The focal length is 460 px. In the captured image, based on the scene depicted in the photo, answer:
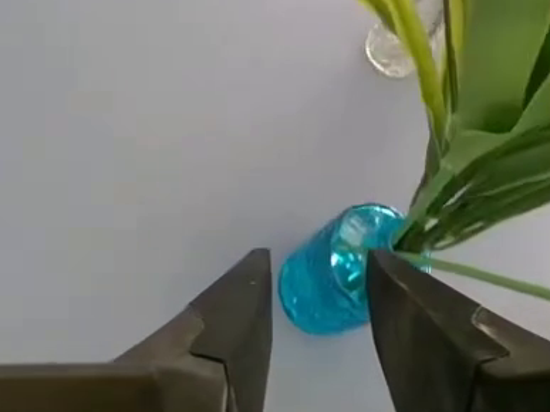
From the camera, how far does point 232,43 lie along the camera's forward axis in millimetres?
367

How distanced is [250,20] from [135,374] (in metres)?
0.38

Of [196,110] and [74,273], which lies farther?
[196,110]

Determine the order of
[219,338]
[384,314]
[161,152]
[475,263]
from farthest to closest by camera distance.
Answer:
[475,263], [161,152], [384,314], [219,338]

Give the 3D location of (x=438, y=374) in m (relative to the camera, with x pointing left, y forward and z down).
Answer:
(-0.025, 0.070, 0.025)

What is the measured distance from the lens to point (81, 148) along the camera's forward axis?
29.6cm

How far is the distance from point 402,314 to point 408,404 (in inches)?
0.63

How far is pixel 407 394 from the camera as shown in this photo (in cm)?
8.3

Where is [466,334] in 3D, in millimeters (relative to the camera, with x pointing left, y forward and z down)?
(-27, 66, 18)

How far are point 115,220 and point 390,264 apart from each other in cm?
22.8

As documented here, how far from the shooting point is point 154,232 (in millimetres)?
293

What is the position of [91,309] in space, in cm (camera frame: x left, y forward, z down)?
(10.5, 26.6, 5.9)

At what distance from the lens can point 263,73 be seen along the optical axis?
36.7cm

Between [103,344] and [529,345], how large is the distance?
245 mm

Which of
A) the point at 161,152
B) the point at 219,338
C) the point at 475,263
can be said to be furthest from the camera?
the point at 475,263

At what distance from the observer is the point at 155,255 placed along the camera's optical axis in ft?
0.95

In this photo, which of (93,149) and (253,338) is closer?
(253,338)

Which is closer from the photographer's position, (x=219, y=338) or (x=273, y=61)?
(x=219, y=338)

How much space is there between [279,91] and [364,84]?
8.3 cm

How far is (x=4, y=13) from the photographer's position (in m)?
0.31

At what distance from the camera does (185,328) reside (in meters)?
0.07

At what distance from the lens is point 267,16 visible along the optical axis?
15.35 inches

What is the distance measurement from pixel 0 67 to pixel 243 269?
0.935ft
